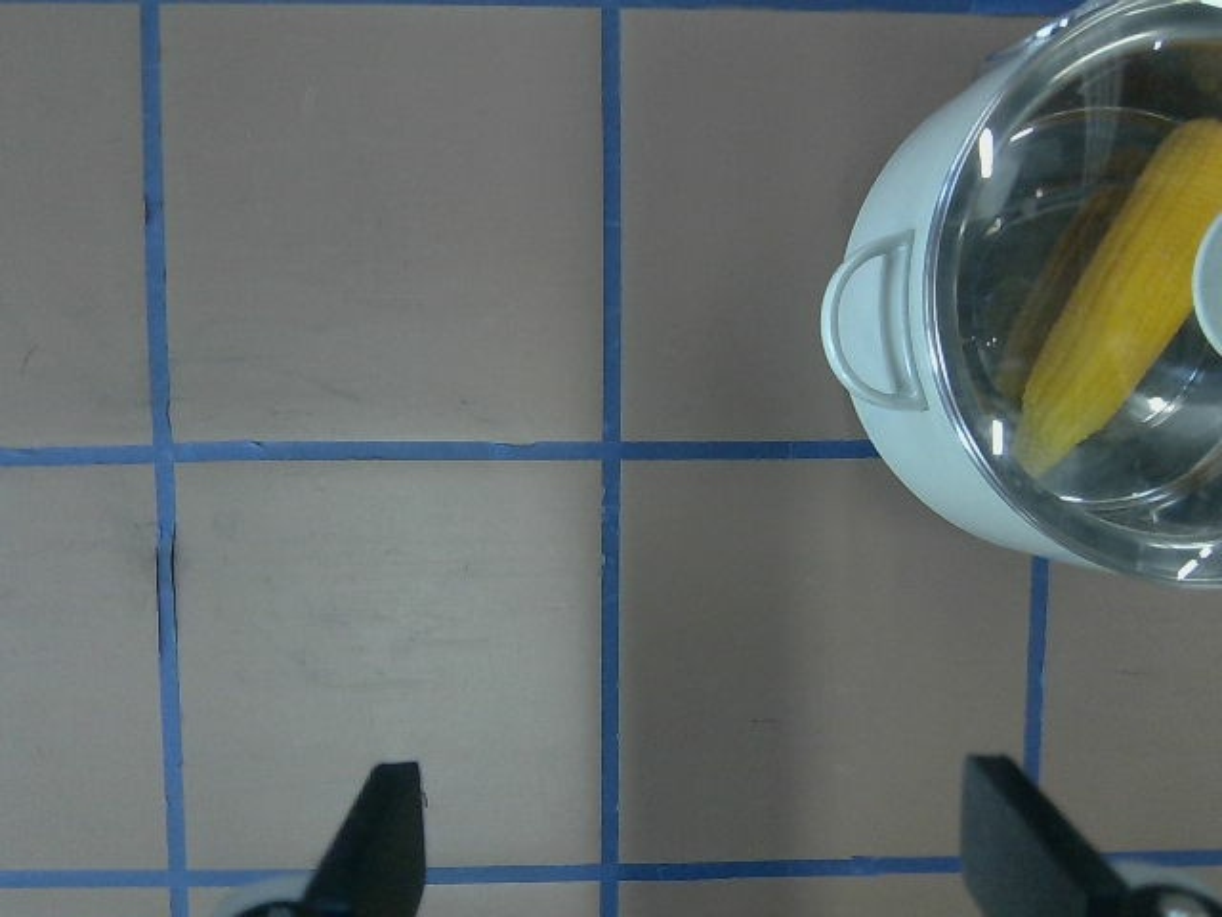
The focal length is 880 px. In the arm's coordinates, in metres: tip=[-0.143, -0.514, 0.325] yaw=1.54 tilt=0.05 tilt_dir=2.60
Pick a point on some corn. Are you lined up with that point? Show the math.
Corn: at (1131, 300)
Going straight down, the gripper lands at: (624, 532)
Error right in the picture ~ 0.223 m
Error up in the picture ~ 0.112 m
Picture right, in the arm's axes = (cos(yaw), sin(yaw)) = (cos(1.54), sin(1.54)) = (0.031, 1.000)
Picture up, in the arm's axes = (-sin(yaw), cos(yaw)) = (-1.000, 0.031)
Move = error right * picture right + error up * picture up = 0.223 * (0.031, 1.000) + 0.112 * (-1.000, 0.031) = (-0.105, 0.226) m
New position = tip + move = (-0.143, -0.514) + (-0.105, 0.226) = (-0.248, -0.288) m
Distance to move = sqrt((-0.105)**2 + 0.226**2) = 0.249 m
Lined up (within 0.02 m)? 0.249 >= 0.02, so no
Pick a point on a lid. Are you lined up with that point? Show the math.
Lid: at (1075, 262)
Going straight down, the gripper lands at: (624, 532)
Error right in the picture ~ 0.218 m
Error up in the picture ~ 0.135 m
Picture right, in the arm's axes = (cos(yaw), sin(yaw)) = (cos(1.54), sin(1.54)) = (0.031, 1.000)
Picture up, in the arm's axes = (-sin(yaw), cos(yaw)) = (-1.000, 0.031)
Move = error right * picture right + error up * picture up = 0.218 * (0.031, 1.000) + 0.135 * (-1.000, 0.031) = (-0.128, 0.222) m
New position = tip + move = (-0.143, -0.514) + (-0.128, 0.222) = (-0.271, -0.292) m
Distance to move = sqrt((-0.128)**2 + 0.222**2) = 0.256 m
Lined up (within 0.02 m)? 0.256 >= 0.02, so no
